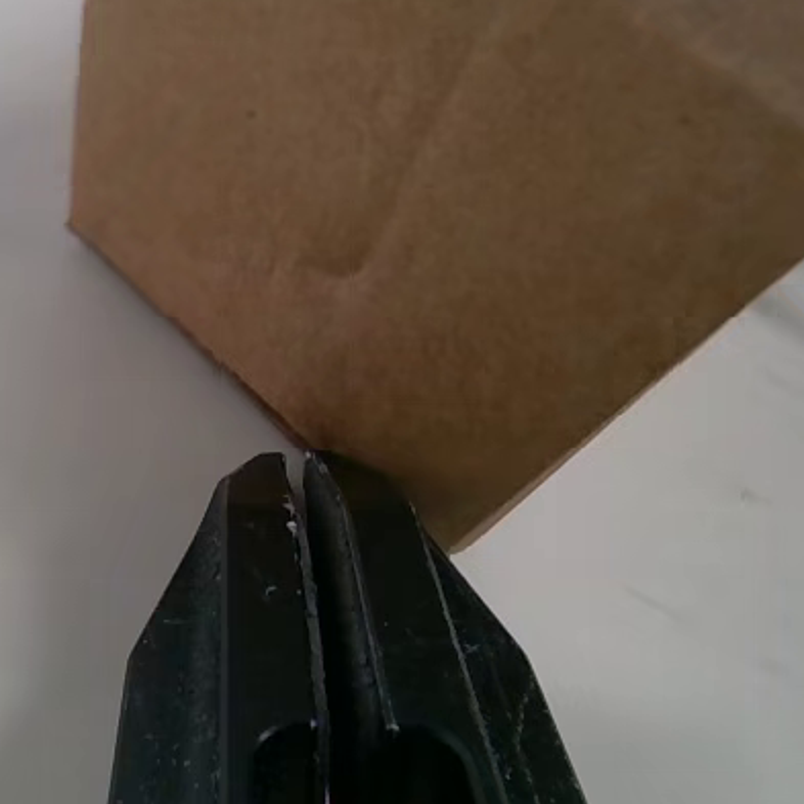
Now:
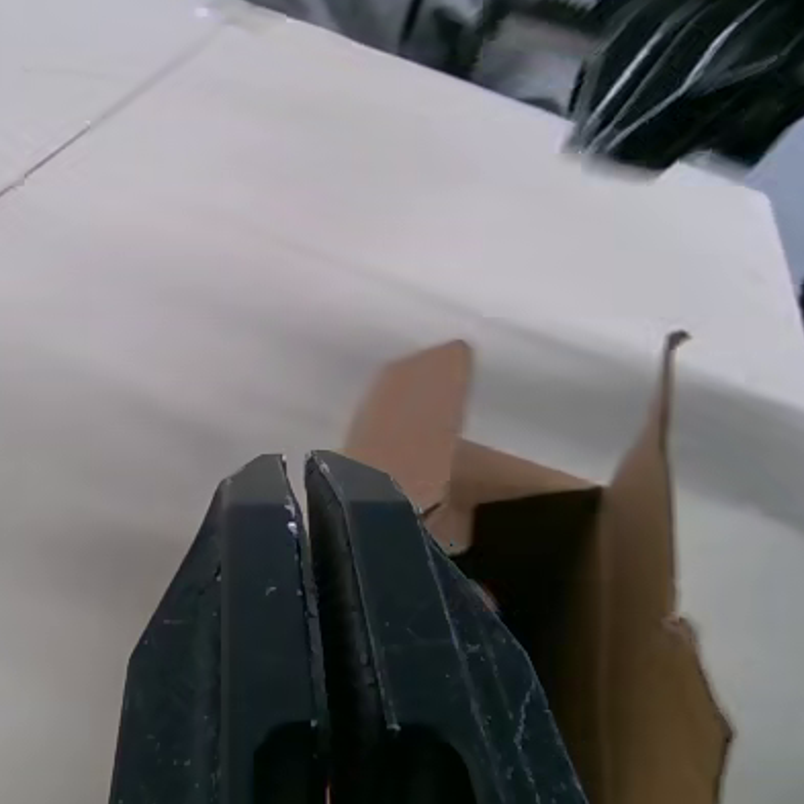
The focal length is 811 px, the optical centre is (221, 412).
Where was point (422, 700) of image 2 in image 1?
on the gripper
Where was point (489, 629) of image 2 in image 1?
on the gripper
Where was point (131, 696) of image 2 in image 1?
on the gripper
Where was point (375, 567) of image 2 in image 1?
on the gripper
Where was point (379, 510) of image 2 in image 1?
on the gripper
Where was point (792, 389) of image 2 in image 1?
out of view
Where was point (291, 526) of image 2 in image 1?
on the gripper
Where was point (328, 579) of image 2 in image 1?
on the gripper
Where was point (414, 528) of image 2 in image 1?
on the gripper
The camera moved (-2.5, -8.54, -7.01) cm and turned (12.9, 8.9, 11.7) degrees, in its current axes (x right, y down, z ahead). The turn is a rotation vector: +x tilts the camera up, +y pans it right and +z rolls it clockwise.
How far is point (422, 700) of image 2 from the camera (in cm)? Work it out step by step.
Match in image 1: it moves with the camera, so can't triangulate
Depth ~ 5.7 cm
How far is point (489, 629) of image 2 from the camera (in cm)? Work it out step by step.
Match in image 1: it moves with the camera, so can't triangulate
Depth ~ 6.5 cm
